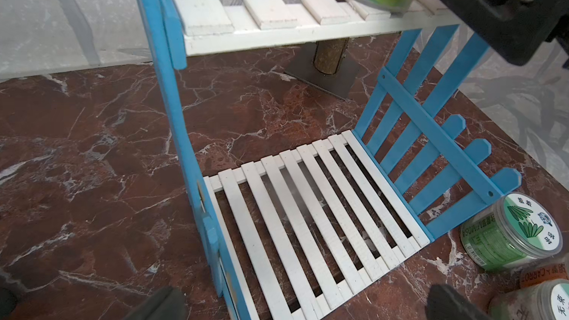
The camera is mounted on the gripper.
[request] How far forward of the tool tip is the green can at pixel x=511, y=234, along the tool axis in metres? Return JSON.
[reply] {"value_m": 0.187}
[request] Left or right of the claw is the green can at pixel x=511, y=234? Return JSON.
[reply] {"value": "right"}
